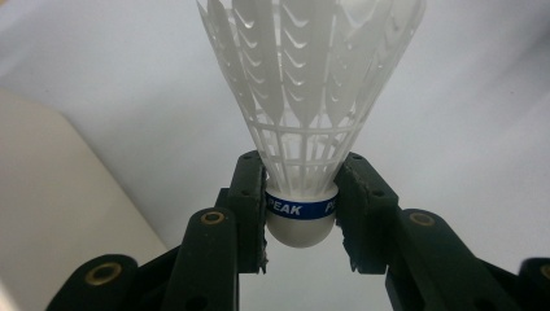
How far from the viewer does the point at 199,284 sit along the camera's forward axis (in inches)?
1.90

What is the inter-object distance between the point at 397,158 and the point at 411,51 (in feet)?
0.335

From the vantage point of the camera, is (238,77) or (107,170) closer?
(238,77)

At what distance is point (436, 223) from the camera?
0.216 feet

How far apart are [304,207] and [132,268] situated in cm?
4.5

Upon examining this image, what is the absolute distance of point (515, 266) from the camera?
0.761ft

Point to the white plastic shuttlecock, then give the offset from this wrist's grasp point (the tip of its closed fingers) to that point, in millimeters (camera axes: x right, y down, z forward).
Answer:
(305,117), offset (-4, -15, -50)

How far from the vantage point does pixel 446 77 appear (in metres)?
0.254

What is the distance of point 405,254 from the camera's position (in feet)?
0.200

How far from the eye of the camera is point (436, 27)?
260mm

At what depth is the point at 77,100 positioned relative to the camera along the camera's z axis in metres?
0.255

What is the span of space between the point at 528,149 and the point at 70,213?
349 millimetres

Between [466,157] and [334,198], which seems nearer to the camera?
[334,198]

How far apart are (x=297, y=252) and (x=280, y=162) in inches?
7.17

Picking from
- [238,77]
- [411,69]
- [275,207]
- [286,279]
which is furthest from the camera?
[411,69]

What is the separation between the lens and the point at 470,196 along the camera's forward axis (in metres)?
0.239

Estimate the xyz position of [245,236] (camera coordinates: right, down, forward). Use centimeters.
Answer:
(-0.7, 2.1, 7.3)

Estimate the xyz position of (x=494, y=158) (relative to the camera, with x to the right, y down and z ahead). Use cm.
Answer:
(19.4, 0.3, 24.4)
